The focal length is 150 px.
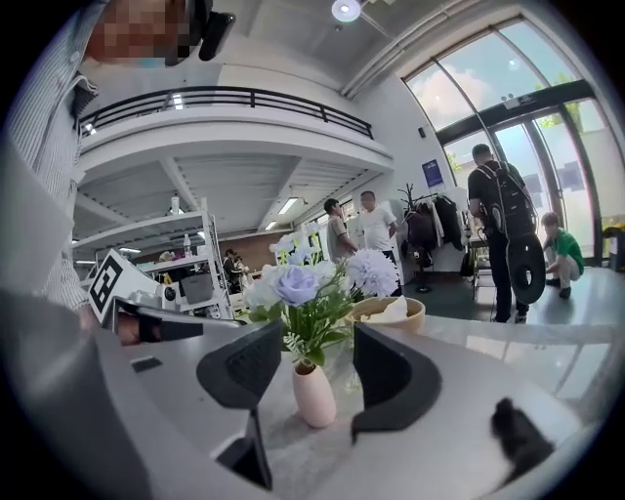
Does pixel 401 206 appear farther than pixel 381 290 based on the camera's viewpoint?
Yes

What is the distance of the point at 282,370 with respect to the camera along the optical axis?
12.17 inches

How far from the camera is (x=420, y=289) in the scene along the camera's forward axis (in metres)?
2.190

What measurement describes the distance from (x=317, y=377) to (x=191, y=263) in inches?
63.50

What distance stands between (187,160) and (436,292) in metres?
4.322

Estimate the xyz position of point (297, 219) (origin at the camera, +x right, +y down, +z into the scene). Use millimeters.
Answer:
(-602, -1041, 5059)

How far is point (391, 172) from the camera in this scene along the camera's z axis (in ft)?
9.236

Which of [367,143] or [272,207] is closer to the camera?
[367,143]

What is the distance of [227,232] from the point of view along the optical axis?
4.435 m

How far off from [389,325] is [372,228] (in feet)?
5.758

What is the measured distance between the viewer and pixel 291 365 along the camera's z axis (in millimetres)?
326

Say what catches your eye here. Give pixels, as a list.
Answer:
- small pink vase (315, 395)

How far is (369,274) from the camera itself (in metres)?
0.148

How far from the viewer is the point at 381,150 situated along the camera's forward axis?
8.020 ft

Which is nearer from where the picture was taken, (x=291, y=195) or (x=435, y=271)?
(x=435, y=271)

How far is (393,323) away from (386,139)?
385.9 cm

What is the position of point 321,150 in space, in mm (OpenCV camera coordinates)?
(103, -1421, 1900)

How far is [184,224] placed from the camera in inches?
51.60
